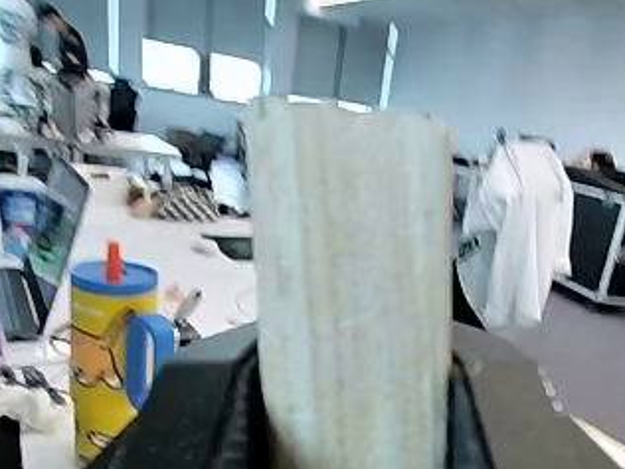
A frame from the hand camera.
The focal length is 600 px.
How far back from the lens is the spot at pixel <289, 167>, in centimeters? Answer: 7.0 centimeters
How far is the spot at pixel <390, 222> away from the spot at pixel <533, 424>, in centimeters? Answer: 2.8 centimeters
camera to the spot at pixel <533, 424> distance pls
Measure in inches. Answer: 2.5 inches
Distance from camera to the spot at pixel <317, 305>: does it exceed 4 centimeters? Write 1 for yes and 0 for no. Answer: 1
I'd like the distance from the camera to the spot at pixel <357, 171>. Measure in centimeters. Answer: 7.0 centimeters
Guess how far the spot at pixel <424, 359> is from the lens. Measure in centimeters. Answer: 7.1 centimeters
